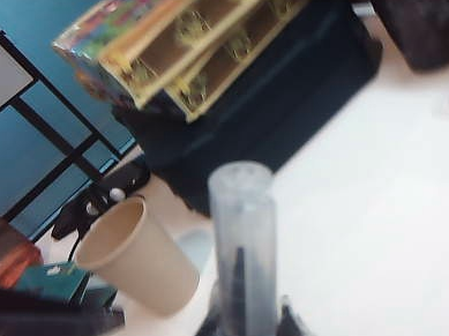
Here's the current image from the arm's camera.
End to end, the beige cup at (x=125, y=248) spans about 11 cm.
